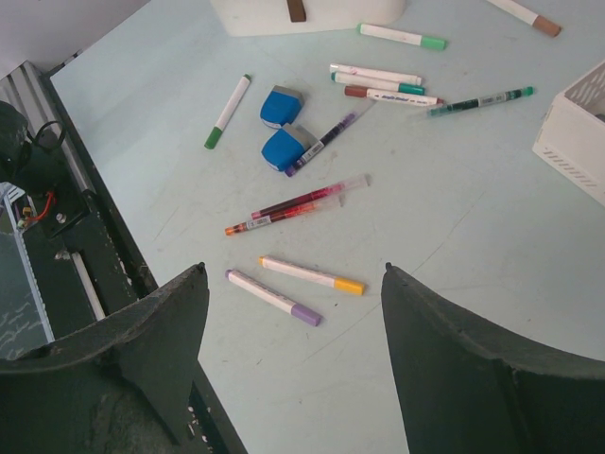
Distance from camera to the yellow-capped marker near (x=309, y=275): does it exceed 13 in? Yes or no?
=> yes
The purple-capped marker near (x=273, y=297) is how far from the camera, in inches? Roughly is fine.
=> 17 in
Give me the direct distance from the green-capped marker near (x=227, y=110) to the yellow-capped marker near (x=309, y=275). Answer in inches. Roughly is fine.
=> 11 in
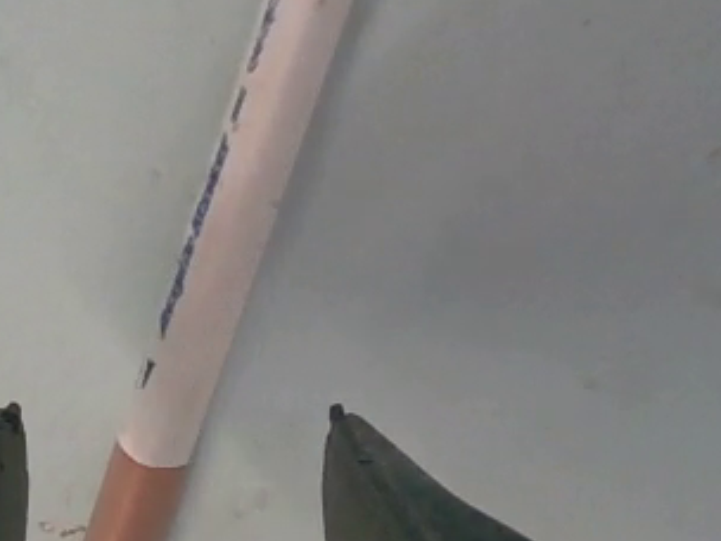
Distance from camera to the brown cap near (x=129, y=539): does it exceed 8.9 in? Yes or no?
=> no
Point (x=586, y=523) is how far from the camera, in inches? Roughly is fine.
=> 7 in
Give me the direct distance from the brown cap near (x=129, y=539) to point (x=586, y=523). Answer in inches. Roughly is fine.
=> 3 in
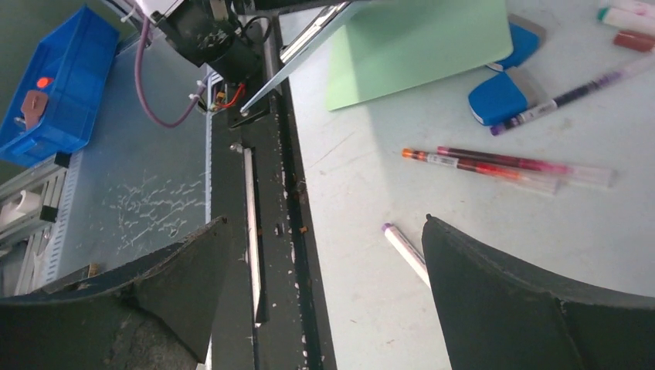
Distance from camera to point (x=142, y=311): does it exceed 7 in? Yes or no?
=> no
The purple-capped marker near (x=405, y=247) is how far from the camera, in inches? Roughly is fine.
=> 12 in
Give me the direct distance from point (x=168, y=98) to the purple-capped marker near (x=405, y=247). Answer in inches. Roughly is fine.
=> 20 in
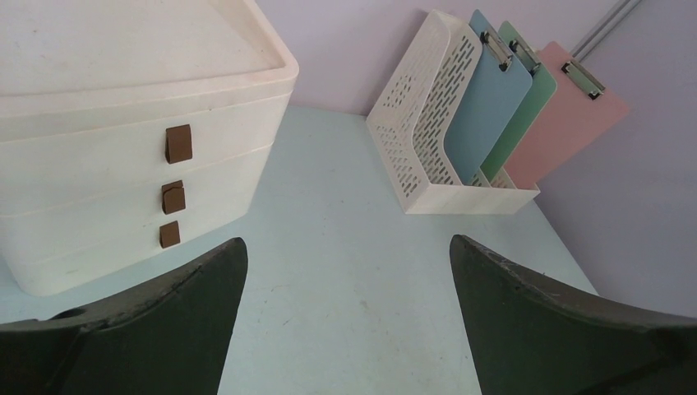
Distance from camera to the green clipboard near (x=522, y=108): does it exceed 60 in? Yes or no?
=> no
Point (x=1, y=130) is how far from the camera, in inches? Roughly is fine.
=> 8 in
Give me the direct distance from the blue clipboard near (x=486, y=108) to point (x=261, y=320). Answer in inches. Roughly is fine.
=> 20 in
